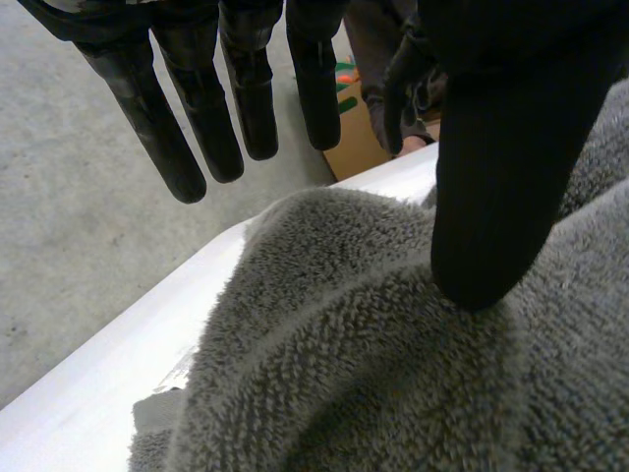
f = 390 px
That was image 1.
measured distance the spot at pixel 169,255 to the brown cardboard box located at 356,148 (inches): 25.3
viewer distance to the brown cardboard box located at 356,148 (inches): 45.6
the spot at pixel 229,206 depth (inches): 36.8
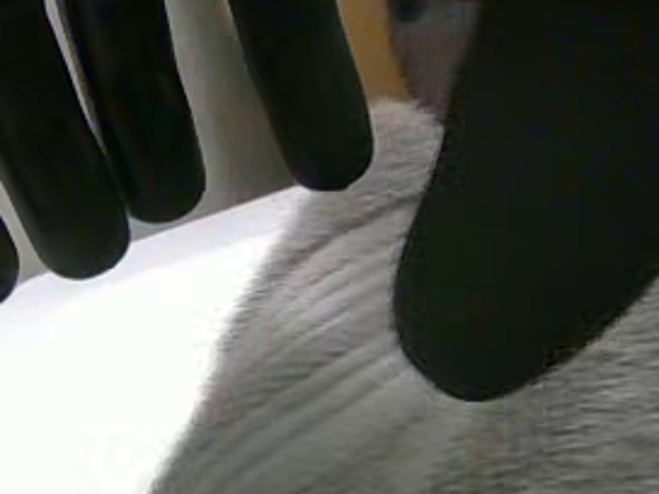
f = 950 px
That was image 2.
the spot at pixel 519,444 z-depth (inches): 9.9
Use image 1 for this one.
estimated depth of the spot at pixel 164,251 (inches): 29.9
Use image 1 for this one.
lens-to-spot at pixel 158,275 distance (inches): 29.0
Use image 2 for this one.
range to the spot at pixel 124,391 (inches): 17.1
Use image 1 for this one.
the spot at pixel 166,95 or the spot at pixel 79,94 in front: spot at pixel 79,94
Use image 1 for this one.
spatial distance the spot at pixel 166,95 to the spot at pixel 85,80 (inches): 6.9
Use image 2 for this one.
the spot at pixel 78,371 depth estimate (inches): 19.4
